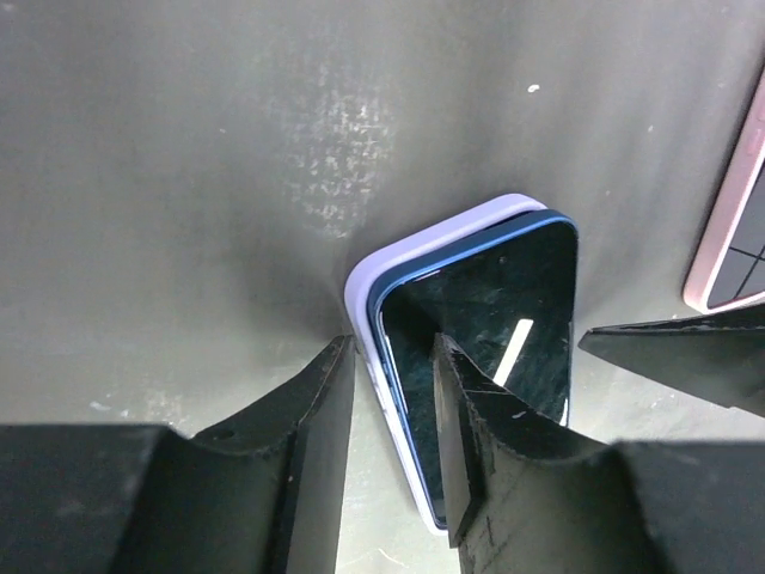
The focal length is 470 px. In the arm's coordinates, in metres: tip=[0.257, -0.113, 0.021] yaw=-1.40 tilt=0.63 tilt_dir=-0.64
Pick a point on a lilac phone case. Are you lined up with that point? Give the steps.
Lilac phone case: at (365, 281)
Spot straight below the gripper: (391, 347)
Error right in the image ≈ -0.008 m
Error up in the image ≈ 0.024 m
Image right, in the arm's axes = (cos(yaw), sin(yaw)) = (cos(-1.40), sin(-1.40)) = (0.170, -0.985)
Image up, in the arm's axes = (-sin(yaw), cos(yaw)) = (0.985, 0.170)
Move = error right * image right + error up * image up = -0.008 * (0.170, -0.985) + 0.024 * (0.985, 0.170) = (0.022, 0.012) m
New position = tip + move = (0.257, -0.113) + (0.022, 0.012) = (0.279, -0.101) m
Distance to move = sqrt(0.022^2 + 0.012^2) = 0.025 m
Lined up (within 0.02 m)? 0.025 >= 0.02, so no
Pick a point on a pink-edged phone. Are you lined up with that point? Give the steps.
Pink-edged phone: at (729, 227)
Spot straight below the gripper: (391, 347)
Error right in the image ≈ 0.174 m
Error up in the image ≈ 0.013 m
Image right, in the arm's axes = (cos(yaw), sin(yaw)) = (cos(-1.40), sin(-1.40)) = (0.170, -0.985)
Image up, in the arm's axes = (-sin(yaw), cos(yaw)) = (0.985, 0.170)
Move = error right * image right + error up * image up = 0.174 * (0.170, -0.985) + 0.013 * (0.985, 0.170) = (0.042, -0.169) m
New position = tip + move = (0.257, -0.113) + (0.042, -0.169) = (0.299, -0.282) m
Distance to move = sqrt(0.042^2 + (-0.169)^2) = 0.174 m
Lined up (within 0.02 m)? 0.174 >= 0.02, so no
